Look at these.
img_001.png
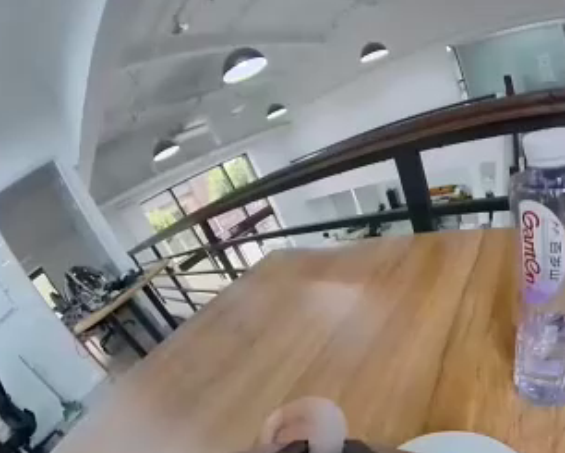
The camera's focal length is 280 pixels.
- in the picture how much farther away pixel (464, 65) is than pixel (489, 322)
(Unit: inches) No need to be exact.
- 178 inches.
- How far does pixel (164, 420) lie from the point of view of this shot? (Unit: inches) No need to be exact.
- 15 inches.
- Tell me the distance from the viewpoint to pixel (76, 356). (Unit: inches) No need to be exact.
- 95 inches.
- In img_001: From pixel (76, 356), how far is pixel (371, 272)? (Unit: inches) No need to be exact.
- 127 inches.
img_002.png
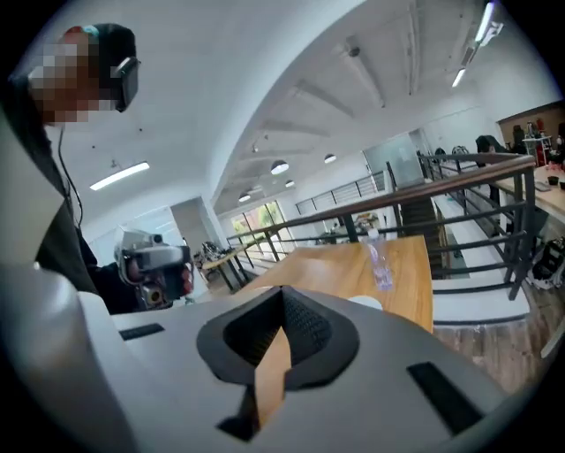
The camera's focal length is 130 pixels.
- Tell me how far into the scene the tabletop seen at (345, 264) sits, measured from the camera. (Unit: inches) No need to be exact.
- 25 inches.
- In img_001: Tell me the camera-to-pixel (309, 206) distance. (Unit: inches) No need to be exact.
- 316 inches.
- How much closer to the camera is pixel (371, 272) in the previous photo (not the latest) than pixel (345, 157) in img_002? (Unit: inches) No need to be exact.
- 189 inches.
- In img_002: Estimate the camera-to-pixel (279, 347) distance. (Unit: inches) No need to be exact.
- 13 inches.
